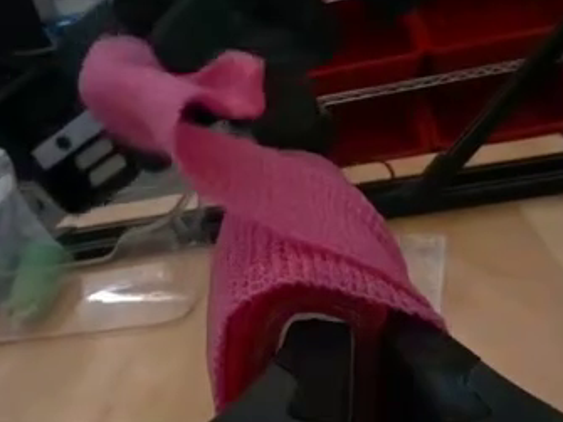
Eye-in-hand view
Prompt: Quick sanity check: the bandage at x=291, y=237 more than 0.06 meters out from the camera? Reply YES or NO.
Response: YES.

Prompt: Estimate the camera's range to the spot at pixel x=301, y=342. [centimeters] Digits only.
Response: 8.1

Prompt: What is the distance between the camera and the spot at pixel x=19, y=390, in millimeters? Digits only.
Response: 482

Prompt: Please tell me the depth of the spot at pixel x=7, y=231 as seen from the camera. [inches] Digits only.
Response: 23.5

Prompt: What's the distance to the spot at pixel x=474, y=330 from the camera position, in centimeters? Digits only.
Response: 42.8

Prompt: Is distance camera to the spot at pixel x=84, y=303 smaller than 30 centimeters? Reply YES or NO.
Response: NO.

